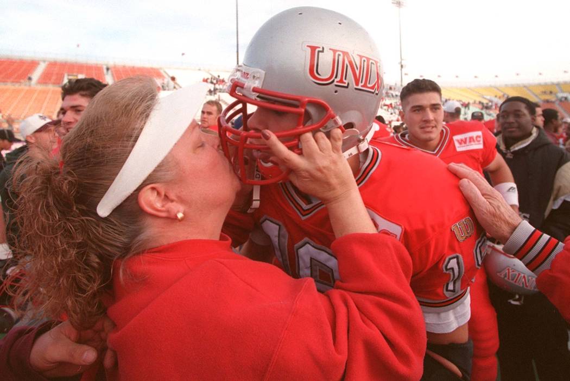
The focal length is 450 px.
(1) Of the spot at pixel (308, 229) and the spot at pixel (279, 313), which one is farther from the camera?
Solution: spot at pixel (308, 229)
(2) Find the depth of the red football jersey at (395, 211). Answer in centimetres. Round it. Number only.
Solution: 74
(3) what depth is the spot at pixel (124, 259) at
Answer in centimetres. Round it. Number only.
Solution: 64
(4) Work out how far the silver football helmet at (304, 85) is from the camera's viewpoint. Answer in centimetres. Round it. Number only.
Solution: 74
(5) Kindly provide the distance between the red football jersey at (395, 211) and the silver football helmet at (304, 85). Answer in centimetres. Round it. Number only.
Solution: 25
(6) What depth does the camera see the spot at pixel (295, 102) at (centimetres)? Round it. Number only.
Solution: 73
